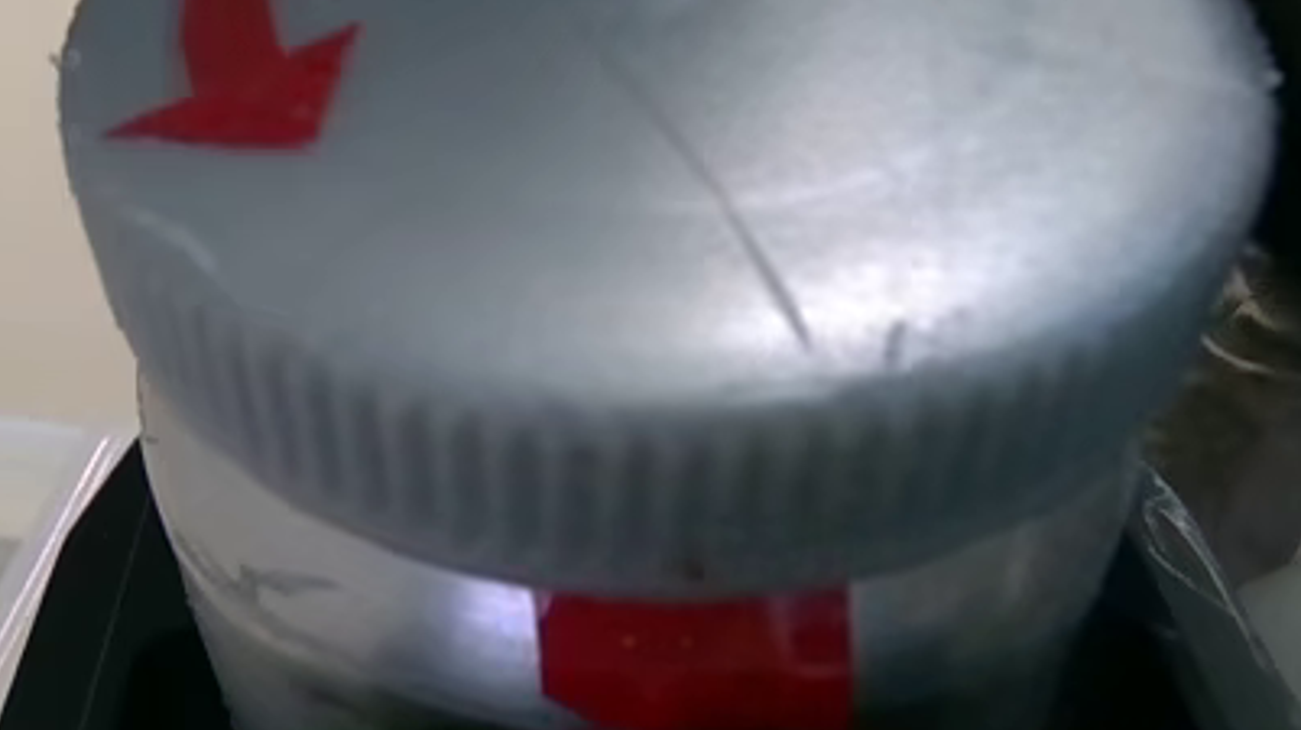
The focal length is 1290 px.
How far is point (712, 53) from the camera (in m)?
0.064
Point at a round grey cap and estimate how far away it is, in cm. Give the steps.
Position in the image: (637, 173)
Edge pixels: (72, 176), (1263, 176)
Size in pixels = 1263 - 72 = 1191 px
True size ≈ 5.6 cm
Distance from the camera = focal length × true size / size in pixels = 1290 × 5.6 / 1191 = 6.1 cm
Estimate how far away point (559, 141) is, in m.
0.060
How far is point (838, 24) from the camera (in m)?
0.066
